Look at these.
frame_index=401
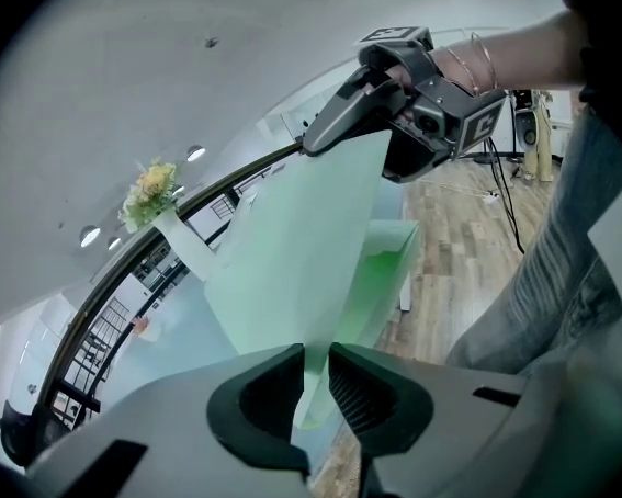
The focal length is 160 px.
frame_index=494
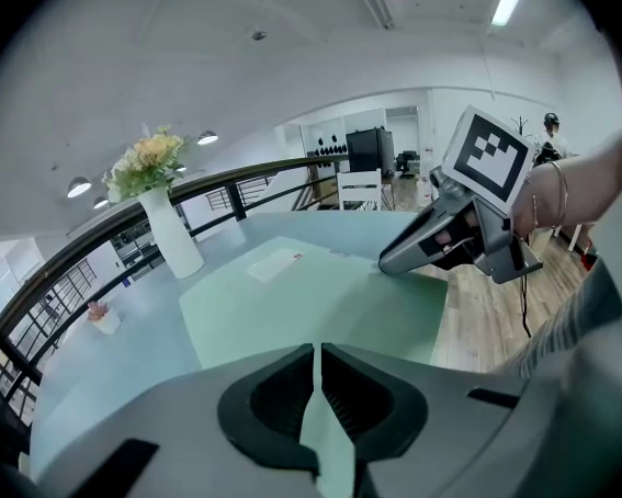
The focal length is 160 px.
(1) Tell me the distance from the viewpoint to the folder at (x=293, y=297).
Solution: 0.184 m.
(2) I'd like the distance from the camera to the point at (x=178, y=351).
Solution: 0.175 m.
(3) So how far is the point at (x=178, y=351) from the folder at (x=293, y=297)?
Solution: 0.192 m.
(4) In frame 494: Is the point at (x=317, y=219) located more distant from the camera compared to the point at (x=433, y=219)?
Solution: Yes.
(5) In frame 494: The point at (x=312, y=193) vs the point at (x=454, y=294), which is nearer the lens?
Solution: The point at (x=454, y=294).
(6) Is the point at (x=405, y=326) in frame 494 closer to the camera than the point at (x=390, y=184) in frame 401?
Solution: Yes.
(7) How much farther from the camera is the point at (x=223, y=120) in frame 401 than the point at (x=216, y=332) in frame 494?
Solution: 3.057 m.
